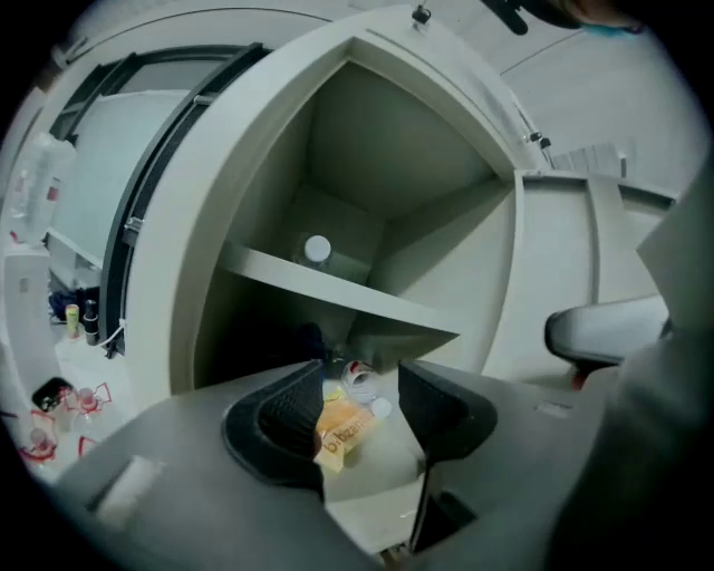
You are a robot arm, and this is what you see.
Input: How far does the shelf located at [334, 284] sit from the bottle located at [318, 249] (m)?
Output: 0.086 m.
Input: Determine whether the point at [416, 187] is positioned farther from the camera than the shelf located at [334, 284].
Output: Yes.
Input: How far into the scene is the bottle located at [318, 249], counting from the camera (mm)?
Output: 202 mm.
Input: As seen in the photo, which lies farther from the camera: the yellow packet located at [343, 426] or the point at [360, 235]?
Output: The point at [360, 235].
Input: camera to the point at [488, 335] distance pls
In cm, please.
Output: 16.2 cm.
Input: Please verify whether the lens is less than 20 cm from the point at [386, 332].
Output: No.
